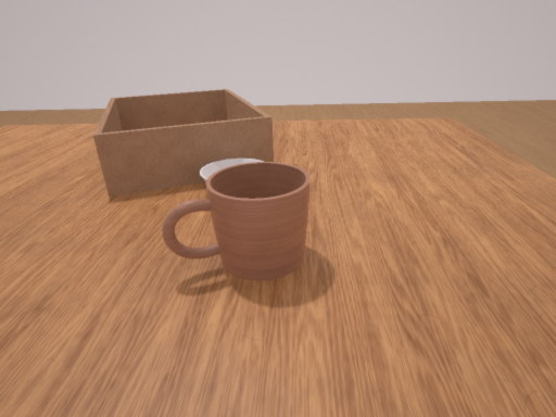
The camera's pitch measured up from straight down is 64°.
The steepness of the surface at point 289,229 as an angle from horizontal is 86°.
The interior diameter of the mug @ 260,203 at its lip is 8cm.
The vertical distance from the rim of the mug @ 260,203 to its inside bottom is 7cm.
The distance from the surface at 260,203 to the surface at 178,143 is 25cm.
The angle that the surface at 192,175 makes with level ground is 90°.
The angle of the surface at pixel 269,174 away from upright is 2°.
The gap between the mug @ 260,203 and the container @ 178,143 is 16cm.
